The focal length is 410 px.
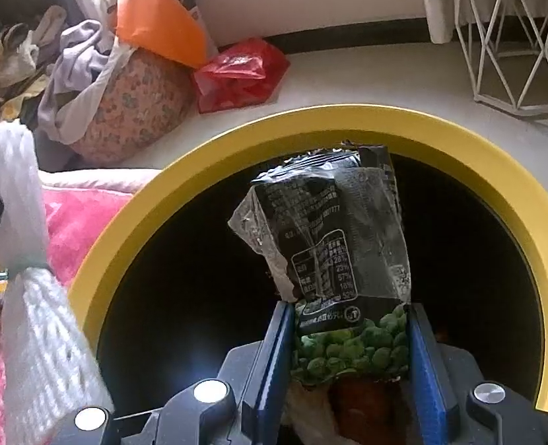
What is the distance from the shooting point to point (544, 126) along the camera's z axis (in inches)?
32.24

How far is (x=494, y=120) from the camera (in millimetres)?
906

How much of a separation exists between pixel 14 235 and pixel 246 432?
13.2 cm

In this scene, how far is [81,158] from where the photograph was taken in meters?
1.59

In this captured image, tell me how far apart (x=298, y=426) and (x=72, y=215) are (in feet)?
0.94

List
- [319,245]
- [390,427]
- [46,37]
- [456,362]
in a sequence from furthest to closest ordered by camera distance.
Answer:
[46,37], [390,427], [319,245], [456,362]

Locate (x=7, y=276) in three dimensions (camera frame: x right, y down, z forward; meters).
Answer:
(-0.115, 0.023, 0.144)

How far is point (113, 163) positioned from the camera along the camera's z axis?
156.4 cm

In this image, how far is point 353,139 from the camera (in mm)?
238

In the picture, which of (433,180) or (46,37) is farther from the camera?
(46,37)

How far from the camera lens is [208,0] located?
1506mm

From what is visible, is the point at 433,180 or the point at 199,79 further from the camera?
the point at 199,79

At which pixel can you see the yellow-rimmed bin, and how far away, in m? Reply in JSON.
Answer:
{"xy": [492, 152], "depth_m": 0.181}

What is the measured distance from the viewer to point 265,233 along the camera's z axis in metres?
0.13

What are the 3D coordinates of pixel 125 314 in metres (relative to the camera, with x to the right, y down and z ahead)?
(-0.095, 0.057, 0.240)

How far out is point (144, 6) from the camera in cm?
131.4

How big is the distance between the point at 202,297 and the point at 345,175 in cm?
19.3

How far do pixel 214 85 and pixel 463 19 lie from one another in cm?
92.5
